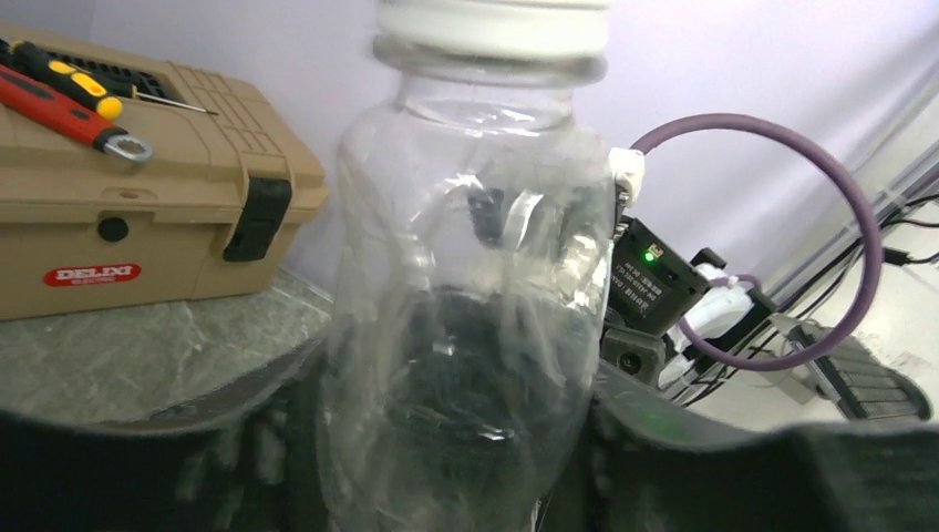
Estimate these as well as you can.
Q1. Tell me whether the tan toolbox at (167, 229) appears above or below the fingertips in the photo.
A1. In the photo, the tan toolbox at (167, 229) is above the fingertips.

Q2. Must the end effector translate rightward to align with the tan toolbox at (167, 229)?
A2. No.

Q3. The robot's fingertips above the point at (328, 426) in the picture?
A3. Yes.

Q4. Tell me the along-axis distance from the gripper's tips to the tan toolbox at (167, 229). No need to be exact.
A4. 25 cm in the pointing direction.

